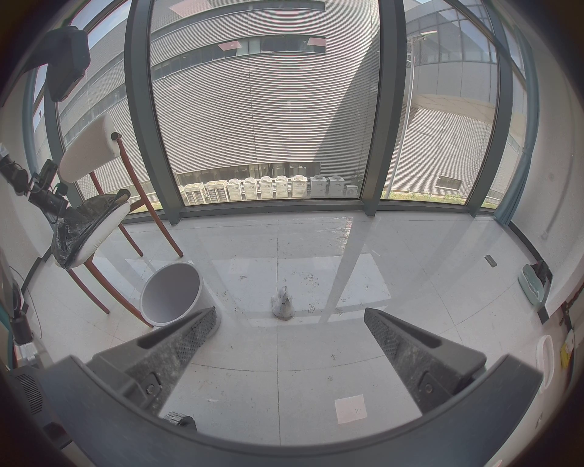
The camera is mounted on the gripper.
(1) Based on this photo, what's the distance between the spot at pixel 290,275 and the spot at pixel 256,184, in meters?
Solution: 0.696 meters
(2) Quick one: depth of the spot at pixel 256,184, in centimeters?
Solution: 107.3 centimeters
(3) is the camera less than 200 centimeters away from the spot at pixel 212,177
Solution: Yep
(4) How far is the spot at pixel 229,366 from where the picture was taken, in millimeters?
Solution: 422 millimeters
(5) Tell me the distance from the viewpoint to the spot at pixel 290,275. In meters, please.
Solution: 0.720 meters
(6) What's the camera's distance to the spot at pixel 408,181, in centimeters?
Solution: 107.5 centimeters
